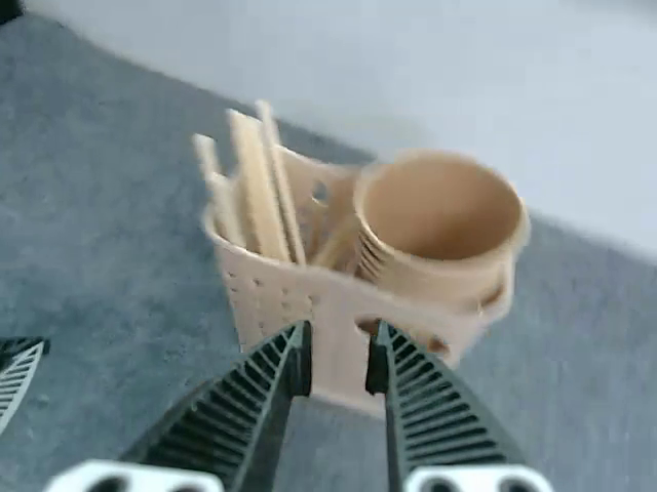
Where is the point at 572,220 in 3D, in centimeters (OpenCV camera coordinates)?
(22.9, -2.5, 46.0)

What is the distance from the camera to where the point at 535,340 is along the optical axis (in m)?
0.376

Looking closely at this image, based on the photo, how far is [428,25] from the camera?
391mm

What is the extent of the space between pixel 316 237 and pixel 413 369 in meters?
0.192

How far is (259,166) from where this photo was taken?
24.5 centimetres

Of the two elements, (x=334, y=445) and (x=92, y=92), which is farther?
(x=92, y=92)

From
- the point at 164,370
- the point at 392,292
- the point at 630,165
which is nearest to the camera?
the point at 392,292

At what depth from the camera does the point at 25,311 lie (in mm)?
355

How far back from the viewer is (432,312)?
0.205 m

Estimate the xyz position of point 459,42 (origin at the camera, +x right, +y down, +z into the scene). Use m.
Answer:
(0.099, -0.171, 0.389)

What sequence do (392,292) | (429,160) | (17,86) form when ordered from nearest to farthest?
1. (392,292)
2. (429,160)
3. (17,86)

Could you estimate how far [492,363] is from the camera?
0.360 metres

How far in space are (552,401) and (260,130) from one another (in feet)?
0.933

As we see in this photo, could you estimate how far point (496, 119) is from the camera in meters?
0.422

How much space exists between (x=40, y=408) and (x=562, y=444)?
0.358 meters

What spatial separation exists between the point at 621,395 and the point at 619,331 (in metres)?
0.059

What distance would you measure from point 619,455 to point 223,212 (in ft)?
1.030

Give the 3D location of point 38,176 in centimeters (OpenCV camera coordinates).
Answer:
(-28.8, -6.6, 44.2)

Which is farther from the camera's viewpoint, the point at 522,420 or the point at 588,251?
the point at 588,251

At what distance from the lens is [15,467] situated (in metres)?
0.288

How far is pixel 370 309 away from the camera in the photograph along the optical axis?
0.722 ft

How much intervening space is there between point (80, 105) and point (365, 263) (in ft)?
1.506

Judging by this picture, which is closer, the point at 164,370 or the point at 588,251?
the point at 164,370
